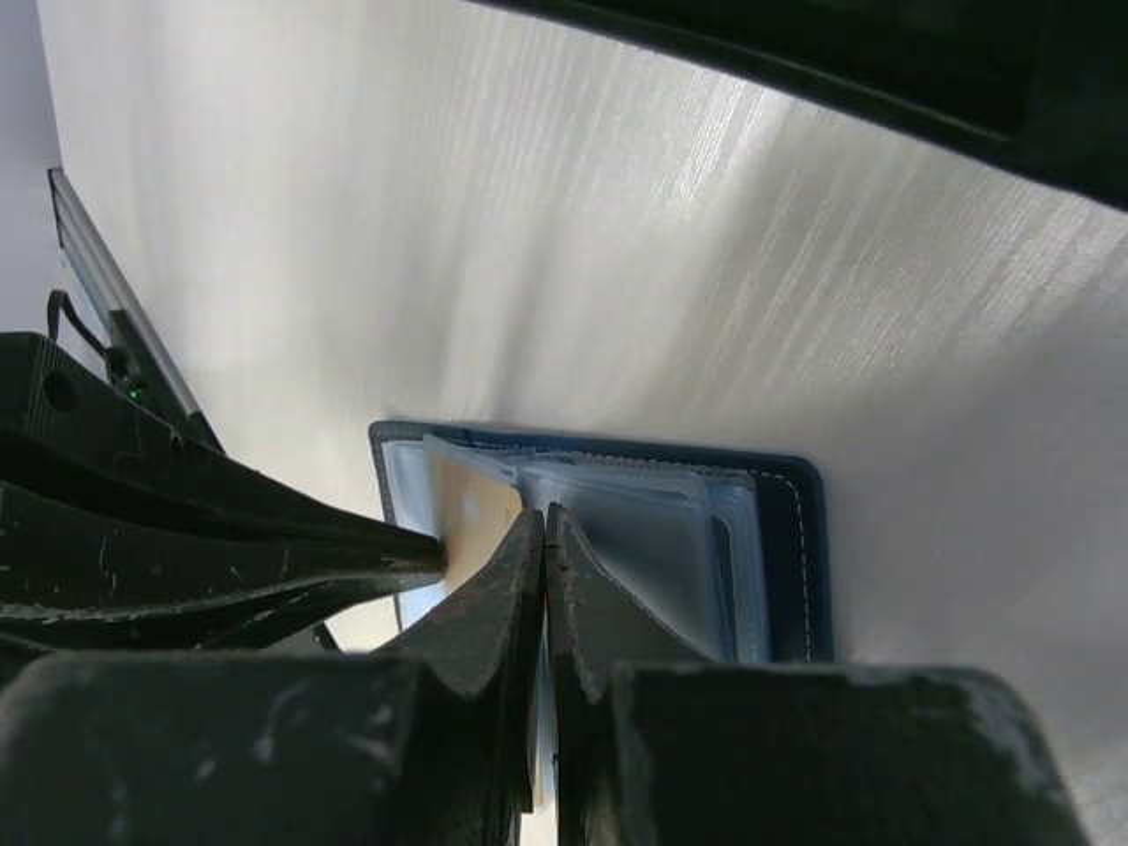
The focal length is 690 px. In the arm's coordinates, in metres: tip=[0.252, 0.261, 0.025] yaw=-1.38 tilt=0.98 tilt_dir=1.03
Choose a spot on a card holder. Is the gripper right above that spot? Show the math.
Card holder: pixel (788, 485)
Going straight down, the gripper lands at: (588, 507)
Offset right in the image ≈ 0.050 m
Offset up in the image ≈ 0.020 m
Image right, in the arm's axes = (cos(yaw), sin(yaw)) = (cos(-1.38), sin(-1.38)) = (0.190, -0.982)
Image up, in the arm's axes = (-sin(yaw), cos(yaw)) = (0.982, 0.190)
Move = offset right × image right + offset up × image up = 0.050 × (0.190, -0.982) + 0.020 × (0.982, 0.190) = (0.029, -0.045) m
New position = tip + move = (0.252, 0.261) + (0.029, -0.045) = (0.281, 0.216) m
Distance to move = √(0.029² + (-0.045)²) = 0.054 m
Lined up (within 0.02 m)? 0.054 ≥ 0.02, so no
